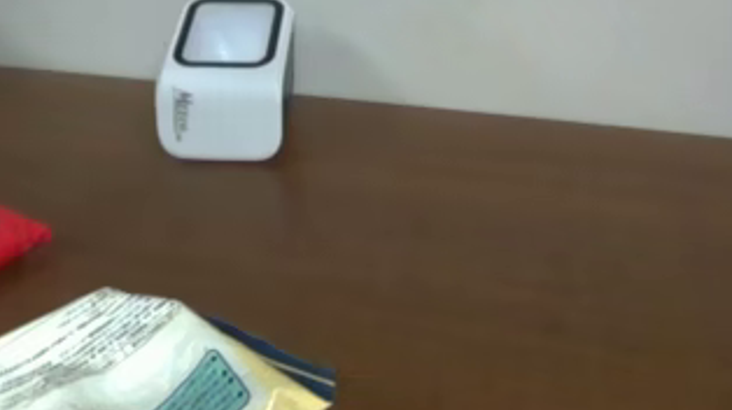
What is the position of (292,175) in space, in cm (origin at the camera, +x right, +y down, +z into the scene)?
(-5.2, -2.1, 53.3)

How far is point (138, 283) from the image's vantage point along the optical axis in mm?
419

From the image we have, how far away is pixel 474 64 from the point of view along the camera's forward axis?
61.5 centimetres

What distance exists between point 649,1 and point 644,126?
0.10 meters

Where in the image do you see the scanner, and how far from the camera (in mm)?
(227,75), 526 mm

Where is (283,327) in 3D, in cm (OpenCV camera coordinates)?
(-4.3, 6.3, 38.9)

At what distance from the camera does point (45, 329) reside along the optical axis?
31.9cm

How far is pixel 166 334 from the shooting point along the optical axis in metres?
0.31

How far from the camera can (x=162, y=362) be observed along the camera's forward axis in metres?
0.31

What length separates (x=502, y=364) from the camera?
0.37 metres

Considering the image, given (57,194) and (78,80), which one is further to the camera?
(78,80)

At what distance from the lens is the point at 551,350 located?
14.85 inches

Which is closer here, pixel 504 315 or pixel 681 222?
pixel 504 315

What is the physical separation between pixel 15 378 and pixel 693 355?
31.1cm

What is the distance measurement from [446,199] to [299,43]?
218 mm

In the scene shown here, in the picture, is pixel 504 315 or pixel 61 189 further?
pixel 61 189

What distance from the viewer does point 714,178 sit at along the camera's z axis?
1.764 ft

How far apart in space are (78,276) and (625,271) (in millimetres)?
312
